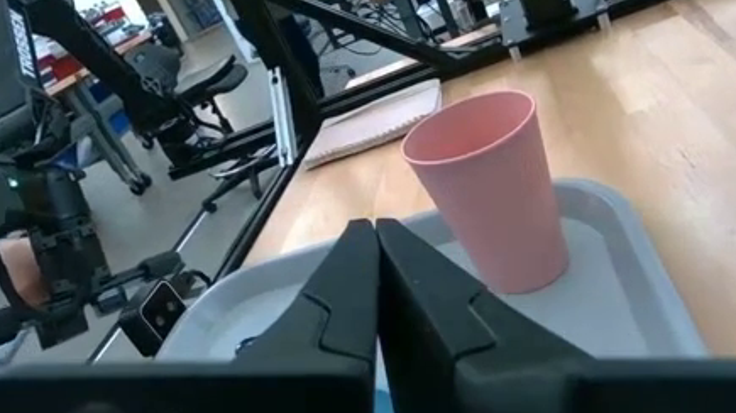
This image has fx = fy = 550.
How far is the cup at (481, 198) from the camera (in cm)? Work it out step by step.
Real size ≈ 6.4 cm
Endpoints: (439, 208), (550, 183)
Size in pixels = √((550 - 439)² + (208 - 183)²) = 114 px
Depth = focal length × real size / size in pixels = 550 × 6.4 / 114 = 30.9 cm
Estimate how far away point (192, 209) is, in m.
3.418
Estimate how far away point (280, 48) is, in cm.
80.0
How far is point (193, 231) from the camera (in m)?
3.109
